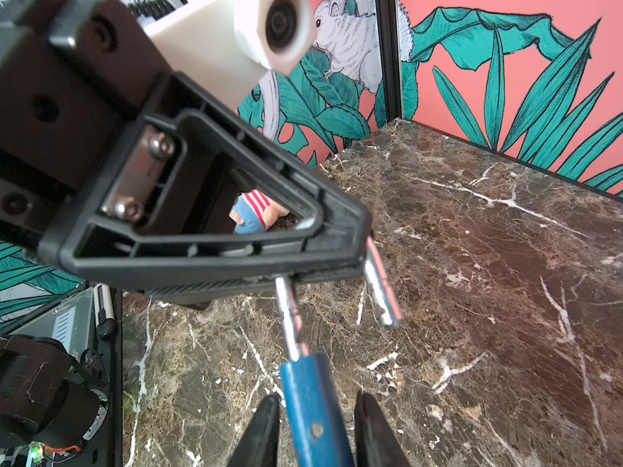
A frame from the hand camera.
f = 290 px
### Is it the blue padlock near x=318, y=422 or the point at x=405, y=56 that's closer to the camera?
I'd say the blue padlock near x=318, y=422.

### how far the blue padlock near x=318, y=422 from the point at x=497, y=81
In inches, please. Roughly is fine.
About 24 in, straight-line.

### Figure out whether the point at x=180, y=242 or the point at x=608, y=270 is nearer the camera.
The closer one is the point at x=180, y=242.

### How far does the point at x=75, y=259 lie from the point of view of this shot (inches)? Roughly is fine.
I'd estimate 3 in.

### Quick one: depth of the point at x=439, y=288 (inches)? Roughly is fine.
Around 15 in.

